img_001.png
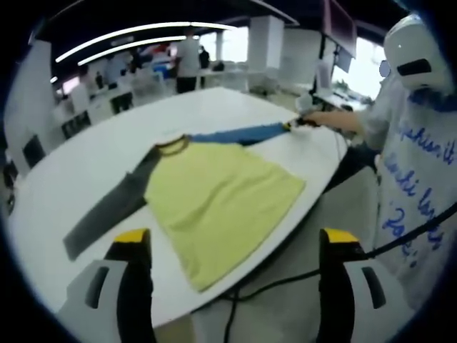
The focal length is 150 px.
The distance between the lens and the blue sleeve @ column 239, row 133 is 58.7 centimeters.
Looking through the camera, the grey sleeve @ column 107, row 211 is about 27.9 centimeters away.
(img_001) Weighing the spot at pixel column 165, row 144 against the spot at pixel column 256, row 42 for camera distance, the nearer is the spot at pixel column 165, row 144.
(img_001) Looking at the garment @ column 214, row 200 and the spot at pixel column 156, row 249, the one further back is the garment @ column 214, row 200.
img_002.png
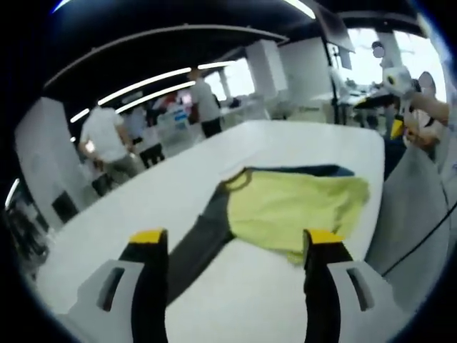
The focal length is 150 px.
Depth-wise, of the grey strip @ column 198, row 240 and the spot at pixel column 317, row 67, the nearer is the grey strip @ column 198, row 240.
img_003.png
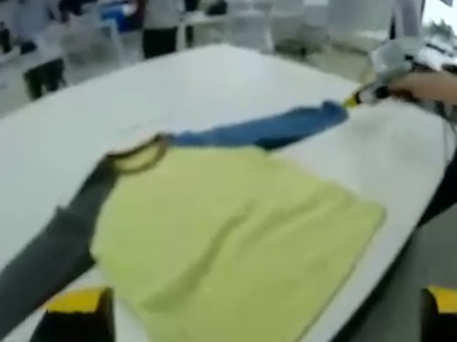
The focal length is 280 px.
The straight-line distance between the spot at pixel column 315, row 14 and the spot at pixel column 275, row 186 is 382.1 centimeters.
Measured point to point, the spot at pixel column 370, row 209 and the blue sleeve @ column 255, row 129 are 29.7 centimeters apart.
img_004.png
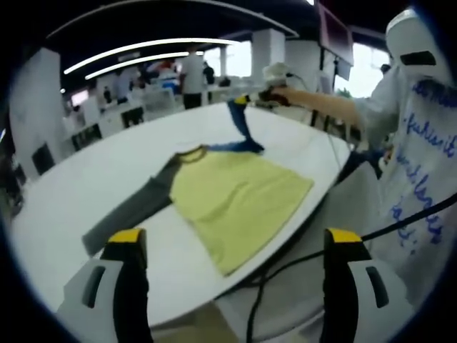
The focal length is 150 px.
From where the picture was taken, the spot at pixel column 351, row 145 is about 67.6 centimeters away.
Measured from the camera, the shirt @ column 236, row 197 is 40.1 centimeters away.
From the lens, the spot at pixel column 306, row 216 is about 34.2 centimeters away.
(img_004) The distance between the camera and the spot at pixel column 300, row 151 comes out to 61.5 centimeters.
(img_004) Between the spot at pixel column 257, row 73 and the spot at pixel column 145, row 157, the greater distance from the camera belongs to the spot at pixel column 257, row 73.
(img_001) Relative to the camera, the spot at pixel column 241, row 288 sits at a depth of 21.8 centimeters.
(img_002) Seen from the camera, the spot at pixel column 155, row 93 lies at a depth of 477.7 centimeters.
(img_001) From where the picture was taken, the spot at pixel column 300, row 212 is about 33.2 centimeters away.
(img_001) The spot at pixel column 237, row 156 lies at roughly 47.5 centimeters from the camera.
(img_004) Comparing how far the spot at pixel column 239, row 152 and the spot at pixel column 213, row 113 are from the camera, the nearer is the spot at pixel column 239, row 152.
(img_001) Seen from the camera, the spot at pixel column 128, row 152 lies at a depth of 47.4 centimeters.
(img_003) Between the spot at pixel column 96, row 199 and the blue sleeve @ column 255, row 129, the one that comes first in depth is the spot at pixel column 96, row 199.
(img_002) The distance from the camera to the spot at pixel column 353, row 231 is 23.7 centimeters.
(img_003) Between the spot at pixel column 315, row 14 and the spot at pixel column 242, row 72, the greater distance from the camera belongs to the spot at pixel column 315, row 14.
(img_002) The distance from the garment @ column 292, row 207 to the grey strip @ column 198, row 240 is 24.8 centimeters.
